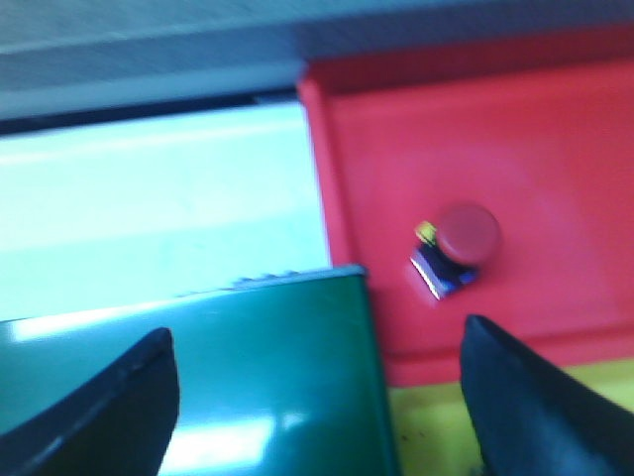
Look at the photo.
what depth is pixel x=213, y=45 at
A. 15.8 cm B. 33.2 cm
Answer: B
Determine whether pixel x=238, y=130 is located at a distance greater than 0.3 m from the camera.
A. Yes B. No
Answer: A
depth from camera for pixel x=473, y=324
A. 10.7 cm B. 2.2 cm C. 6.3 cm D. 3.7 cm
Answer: A
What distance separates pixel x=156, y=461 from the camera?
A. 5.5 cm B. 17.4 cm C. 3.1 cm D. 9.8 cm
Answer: D
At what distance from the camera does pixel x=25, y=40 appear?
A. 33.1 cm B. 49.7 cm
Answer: A
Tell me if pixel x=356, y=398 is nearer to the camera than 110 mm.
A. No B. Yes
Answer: A
